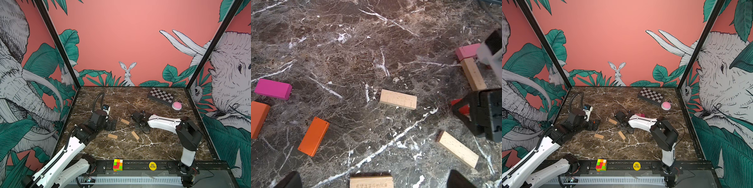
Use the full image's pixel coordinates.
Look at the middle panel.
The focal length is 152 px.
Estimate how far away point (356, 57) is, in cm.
35.0
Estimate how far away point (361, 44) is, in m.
0.363
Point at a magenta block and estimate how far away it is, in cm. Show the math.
Location: (273, 89)
Opposite edges: (256, 85), (290, 92)
Span in the image = √((290 − 256)² + (92 − 85)²) = 35 px
Actual span ≈ 6.5 cm
Distance = focal length × actual span ÷ span in the image = 152 × 6.5 ÷ 35 = 28.2 cm
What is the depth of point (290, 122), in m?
0.293
